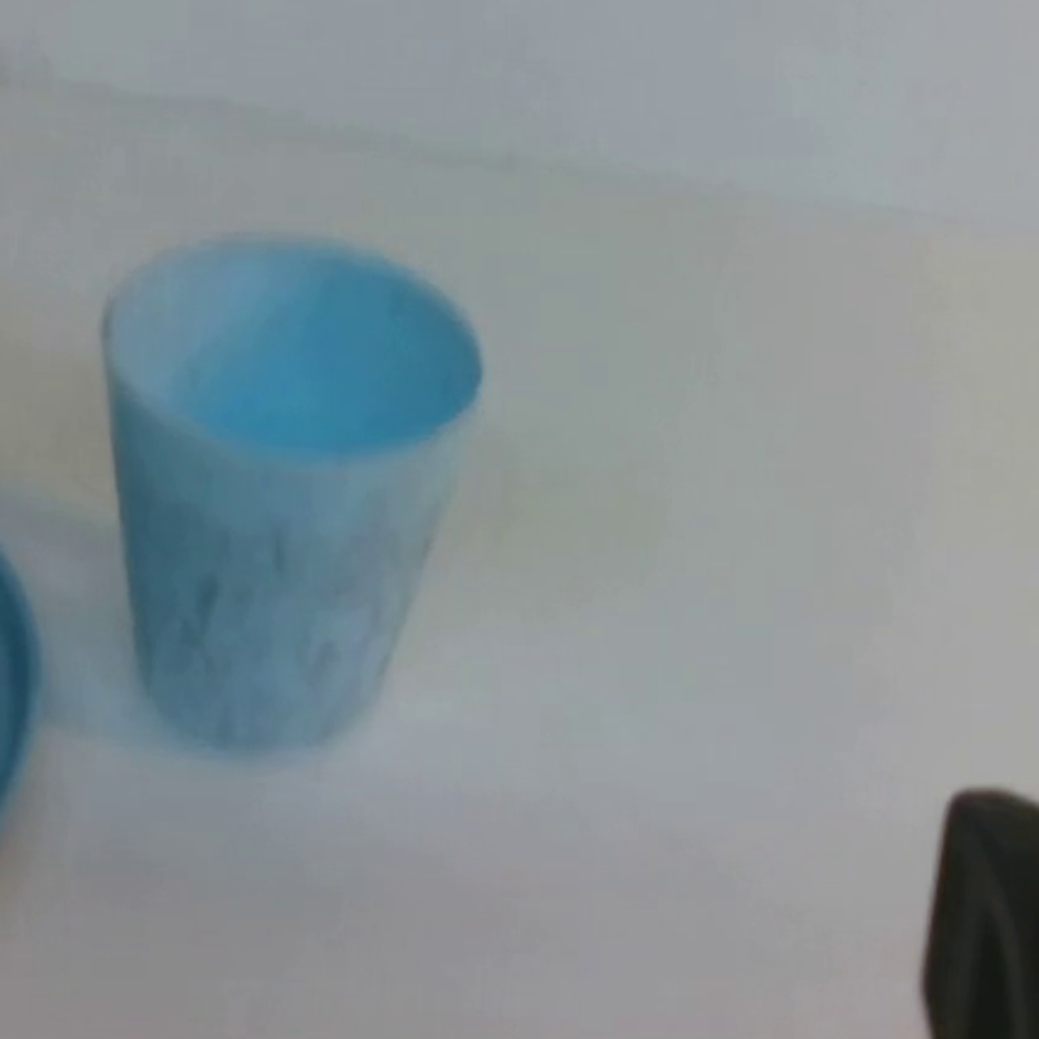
How wide is the light blue cup where the fingers would close on it? 2.6 in
Roughly how long would you say the light blue cup is? 4.4 in
Compute the depth of the light blue cup in camera coordinates. 10.7 in
